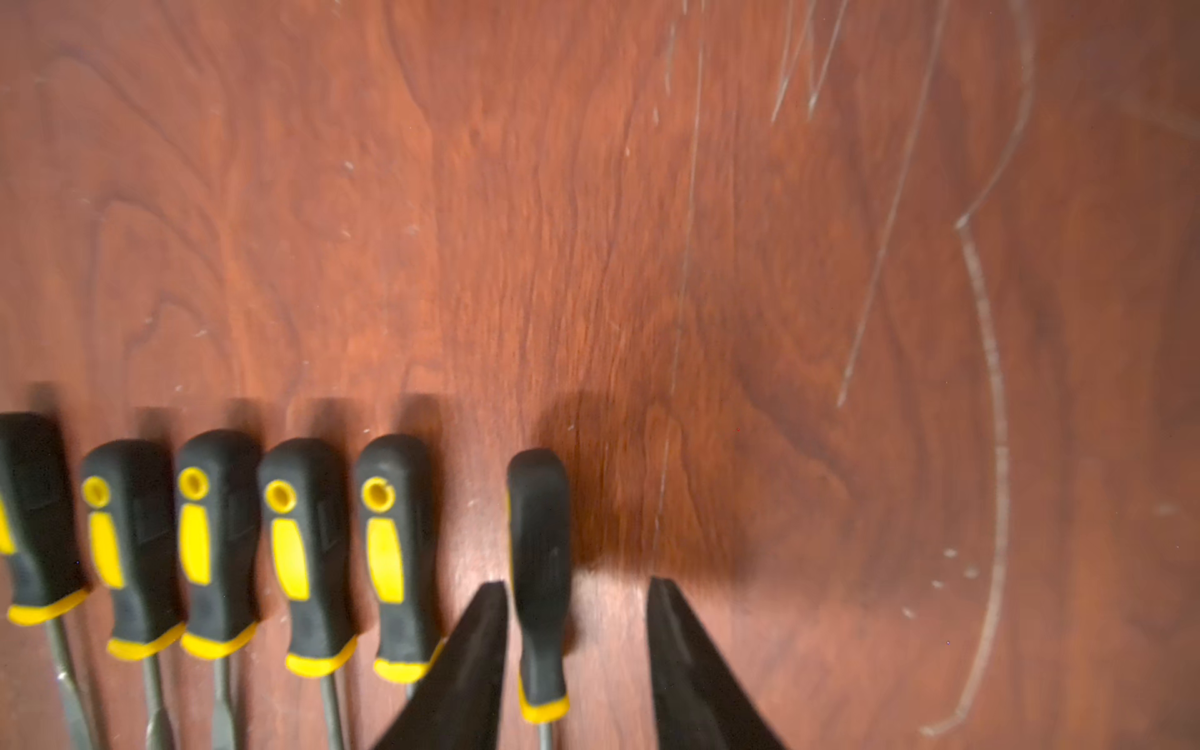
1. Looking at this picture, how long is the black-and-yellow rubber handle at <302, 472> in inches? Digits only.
2.5
